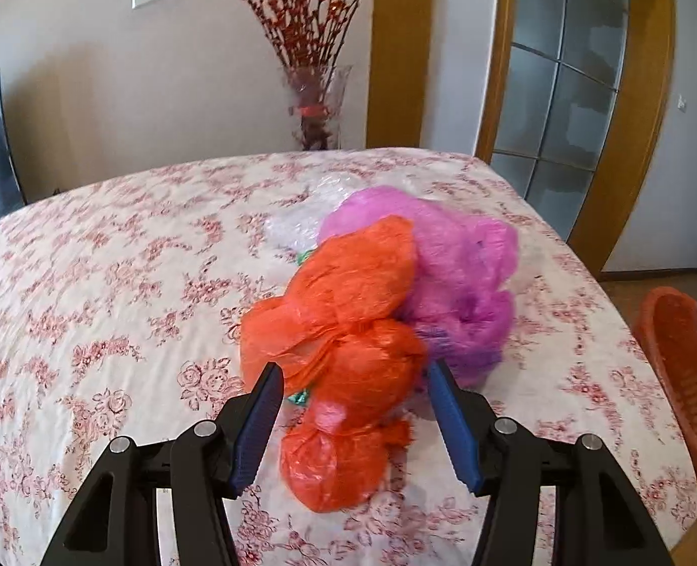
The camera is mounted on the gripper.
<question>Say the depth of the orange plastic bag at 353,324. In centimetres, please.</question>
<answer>13.3</answer>
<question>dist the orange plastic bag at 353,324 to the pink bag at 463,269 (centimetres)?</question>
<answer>7.8</answer>
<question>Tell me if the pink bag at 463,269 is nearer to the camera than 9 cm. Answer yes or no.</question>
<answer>No.</answer>
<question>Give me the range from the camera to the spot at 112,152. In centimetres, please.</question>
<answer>73.8</answer>
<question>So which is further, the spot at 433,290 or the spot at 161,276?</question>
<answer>spot at 161,276</answer>
